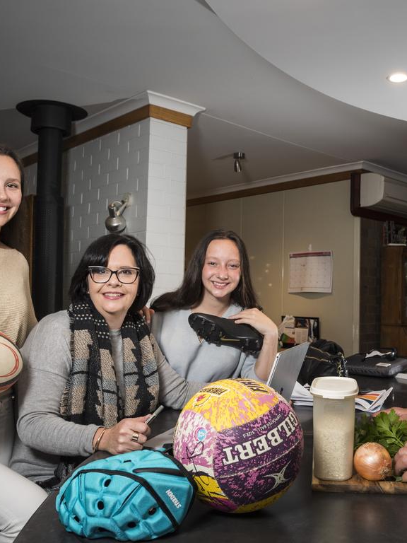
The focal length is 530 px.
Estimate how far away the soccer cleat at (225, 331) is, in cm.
218.2
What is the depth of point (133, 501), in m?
0.787
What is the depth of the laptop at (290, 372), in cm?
174.3
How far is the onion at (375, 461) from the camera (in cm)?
102.4
